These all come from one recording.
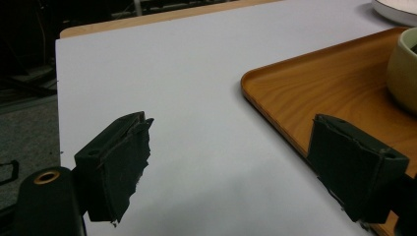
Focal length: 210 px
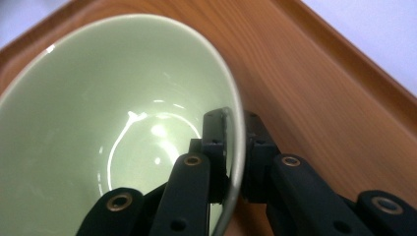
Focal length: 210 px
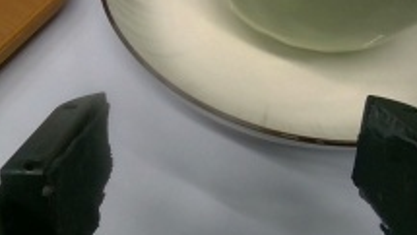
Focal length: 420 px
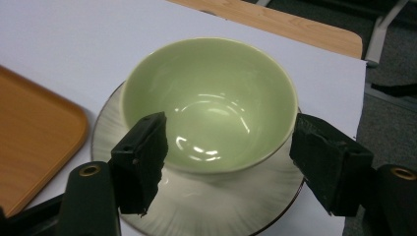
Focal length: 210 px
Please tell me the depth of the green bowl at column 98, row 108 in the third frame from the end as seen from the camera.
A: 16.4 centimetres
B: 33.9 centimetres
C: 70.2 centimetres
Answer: A: 16.4 centimetres
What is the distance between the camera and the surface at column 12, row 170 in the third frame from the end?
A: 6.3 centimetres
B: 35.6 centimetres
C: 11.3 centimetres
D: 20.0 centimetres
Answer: C: 11.3 centimetres
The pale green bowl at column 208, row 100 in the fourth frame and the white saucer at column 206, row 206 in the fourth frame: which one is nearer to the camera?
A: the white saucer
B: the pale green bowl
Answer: A: the white saucer
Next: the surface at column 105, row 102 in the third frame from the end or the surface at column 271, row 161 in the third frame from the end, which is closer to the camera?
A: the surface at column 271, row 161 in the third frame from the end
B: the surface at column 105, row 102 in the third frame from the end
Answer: A: the surface at column 271, row 161 in the third frame from the end
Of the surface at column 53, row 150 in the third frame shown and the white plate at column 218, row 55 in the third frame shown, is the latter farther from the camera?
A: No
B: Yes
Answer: B: Yes
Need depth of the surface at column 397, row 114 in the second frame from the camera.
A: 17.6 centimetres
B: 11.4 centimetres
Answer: B: 11.4 centimetres
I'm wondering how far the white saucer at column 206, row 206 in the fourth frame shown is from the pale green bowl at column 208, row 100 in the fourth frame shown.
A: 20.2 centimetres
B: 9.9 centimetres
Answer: B: 9.9 centimetres
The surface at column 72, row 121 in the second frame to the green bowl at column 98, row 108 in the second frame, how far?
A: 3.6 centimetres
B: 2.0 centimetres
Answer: B: 2.0 centimetres
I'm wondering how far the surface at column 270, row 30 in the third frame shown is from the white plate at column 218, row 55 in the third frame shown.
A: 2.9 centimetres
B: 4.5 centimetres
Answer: A: 2.9 centimetres
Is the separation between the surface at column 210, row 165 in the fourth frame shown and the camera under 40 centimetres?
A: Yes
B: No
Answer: A: Yes
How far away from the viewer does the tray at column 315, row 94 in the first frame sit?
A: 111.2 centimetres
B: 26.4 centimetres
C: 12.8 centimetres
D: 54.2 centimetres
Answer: B: 26.4 centimetres
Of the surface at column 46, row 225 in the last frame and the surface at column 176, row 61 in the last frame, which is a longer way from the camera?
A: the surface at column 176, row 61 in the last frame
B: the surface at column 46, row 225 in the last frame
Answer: A: the surface at column 176, row 61 in the last frame
